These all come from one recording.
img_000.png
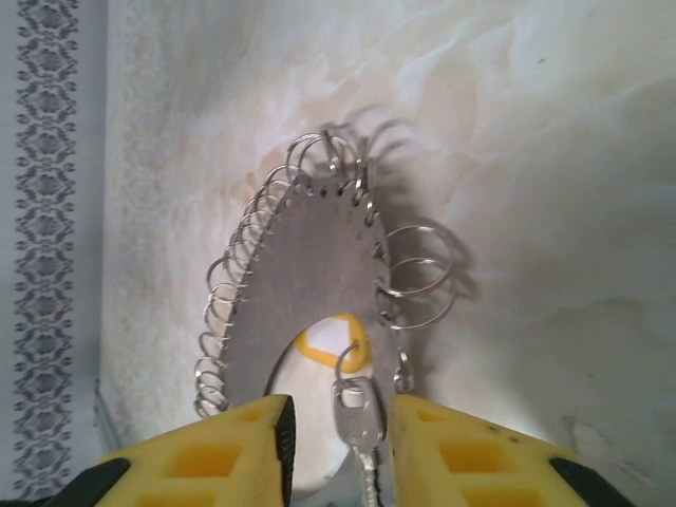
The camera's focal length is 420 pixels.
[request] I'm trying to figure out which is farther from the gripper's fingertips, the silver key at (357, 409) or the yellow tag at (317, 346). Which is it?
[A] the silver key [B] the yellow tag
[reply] B
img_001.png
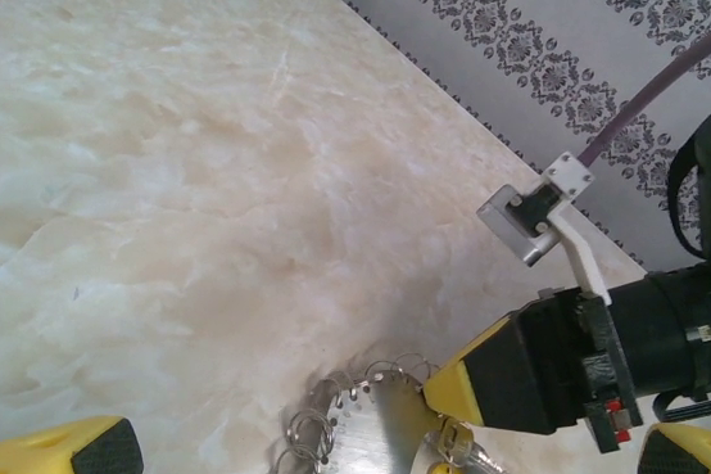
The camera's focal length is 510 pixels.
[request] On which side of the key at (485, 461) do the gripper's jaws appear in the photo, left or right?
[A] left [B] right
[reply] A
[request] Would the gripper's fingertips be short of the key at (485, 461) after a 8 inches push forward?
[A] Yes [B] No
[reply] B
